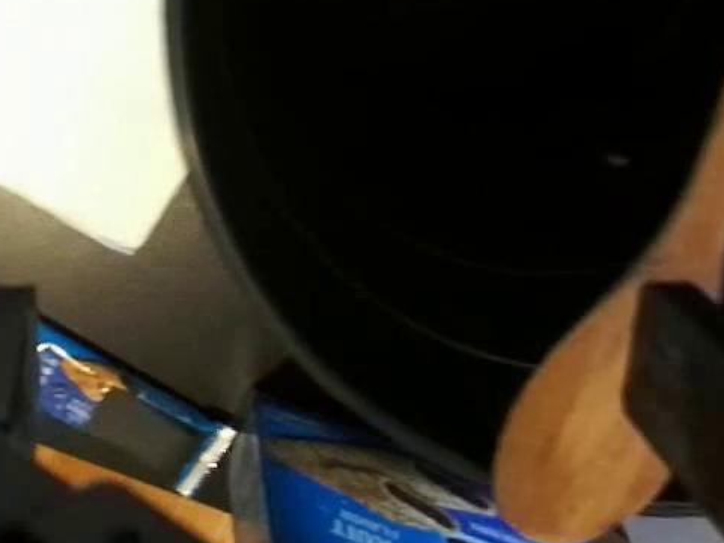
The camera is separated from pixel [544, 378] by 309 millimetres.
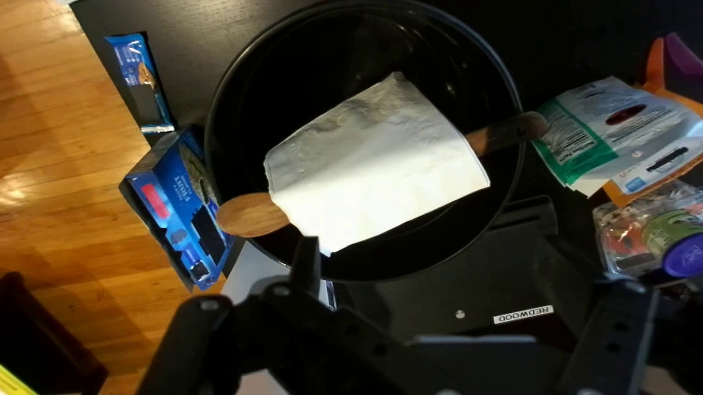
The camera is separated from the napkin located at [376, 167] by 326 millimetres.
